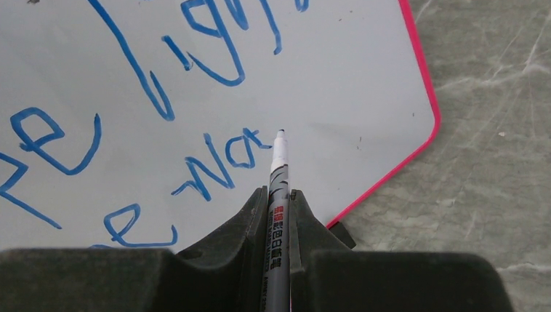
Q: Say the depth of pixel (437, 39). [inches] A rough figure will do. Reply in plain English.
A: Pixel (437, 39) has a depth from the camera of 13 inches.
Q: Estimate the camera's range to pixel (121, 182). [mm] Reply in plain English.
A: Pixel (121, 182) lies at roughly 196 millimeters from the camera.
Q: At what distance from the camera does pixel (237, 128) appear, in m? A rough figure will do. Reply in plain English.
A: The depth of pixel (237, 128) is 0.21 meters.
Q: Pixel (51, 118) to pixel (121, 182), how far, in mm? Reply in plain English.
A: The segment joining pixel (51, 118) and pixel (121, 182) has a length of 51 millimeters.
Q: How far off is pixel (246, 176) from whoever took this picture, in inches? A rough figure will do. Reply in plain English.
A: From the lens, pixel (246, 176) is about 9 inches away.
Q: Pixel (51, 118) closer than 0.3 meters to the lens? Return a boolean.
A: true
